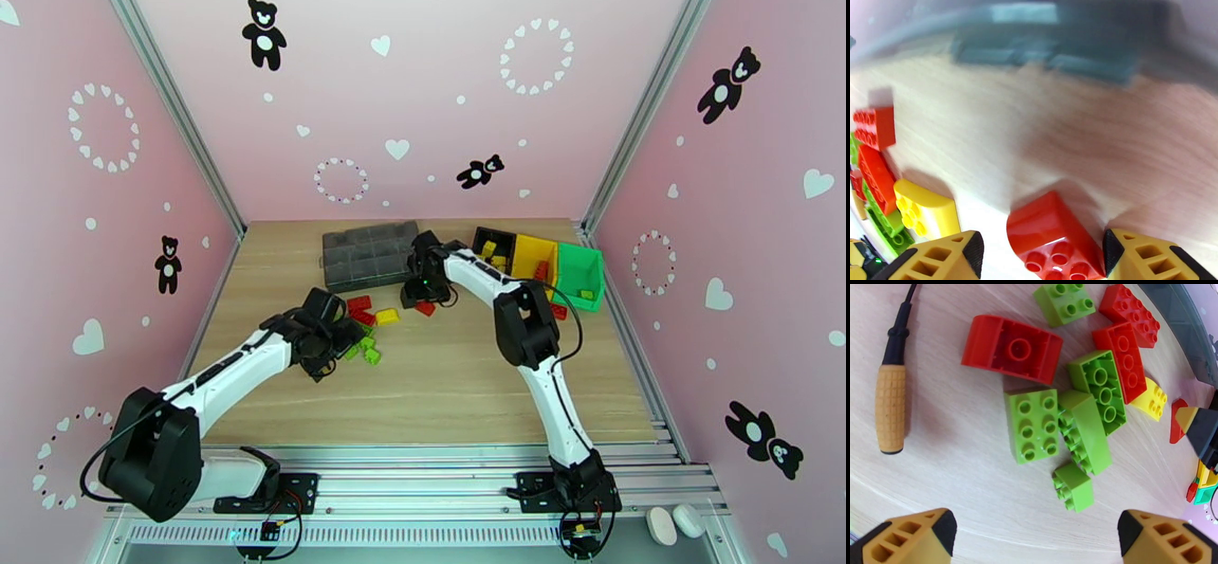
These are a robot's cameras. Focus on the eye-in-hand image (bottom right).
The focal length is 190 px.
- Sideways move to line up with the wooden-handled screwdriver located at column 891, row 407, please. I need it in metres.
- Left: 0.086 m
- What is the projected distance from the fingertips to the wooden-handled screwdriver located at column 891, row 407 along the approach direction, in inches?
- 1.0 in
